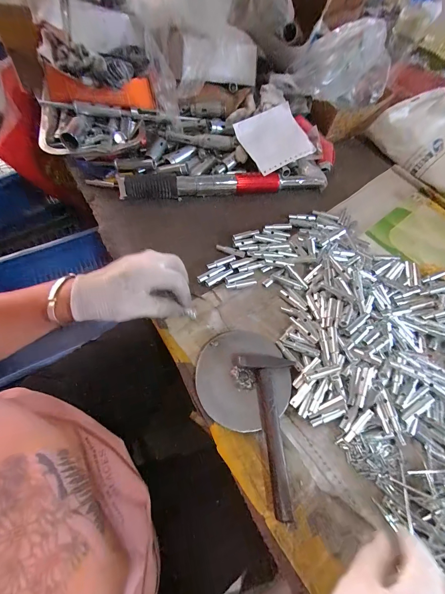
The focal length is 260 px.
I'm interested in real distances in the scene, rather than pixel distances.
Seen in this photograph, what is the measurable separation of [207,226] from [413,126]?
1.734 feet

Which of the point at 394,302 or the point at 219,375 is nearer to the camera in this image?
the point at 219,375

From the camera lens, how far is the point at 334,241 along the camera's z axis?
465 mm

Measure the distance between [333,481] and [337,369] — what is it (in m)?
0.130

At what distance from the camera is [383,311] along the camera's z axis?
15.55 inches

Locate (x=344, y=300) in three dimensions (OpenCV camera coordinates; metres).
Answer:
(0.186, 0.005, 0.396)

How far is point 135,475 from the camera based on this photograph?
1.163 feet

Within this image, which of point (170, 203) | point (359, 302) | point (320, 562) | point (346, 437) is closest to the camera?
point (320, 562)

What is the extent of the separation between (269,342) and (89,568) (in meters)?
0.289

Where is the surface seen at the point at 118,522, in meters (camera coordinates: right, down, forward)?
(-0.122, 0.265, 0.306)

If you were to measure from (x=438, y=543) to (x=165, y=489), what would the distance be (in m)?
0.407

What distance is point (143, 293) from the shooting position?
0.307 meters

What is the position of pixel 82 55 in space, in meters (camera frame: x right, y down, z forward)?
(-0.225, -0.388, 0.419)

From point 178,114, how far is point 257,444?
22.83 inches

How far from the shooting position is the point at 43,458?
0.818ft

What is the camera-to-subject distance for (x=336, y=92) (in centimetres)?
51.2

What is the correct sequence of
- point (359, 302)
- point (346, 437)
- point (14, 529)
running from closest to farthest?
point (14, 529), point (346, 437), point (359, 302)

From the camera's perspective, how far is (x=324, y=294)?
1.334ft

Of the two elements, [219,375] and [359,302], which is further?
[359,302]

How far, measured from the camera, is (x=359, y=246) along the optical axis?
0.479 metres

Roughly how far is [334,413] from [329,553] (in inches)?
5.51

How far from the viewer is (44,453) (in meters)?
0.254

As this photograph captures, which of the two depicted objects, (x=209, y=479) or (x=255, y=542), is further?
(x=209, y=479)
